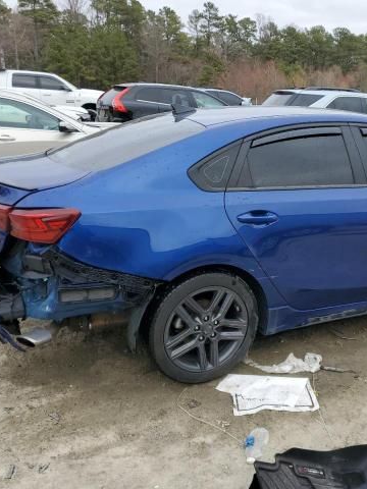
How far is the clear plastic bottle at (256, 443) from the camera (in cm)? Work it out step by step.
Opposite edges: (263, 427), (247, 463)
True size: about 20.2 cm
Size in the image = sqrt((263 - 247)^2 + (463 - 427)^2) = 39 px
Focal length: about 520 px
Depth = focal length * true size / size in the image = 520 * 20.2 / 39 = 269.3 cm
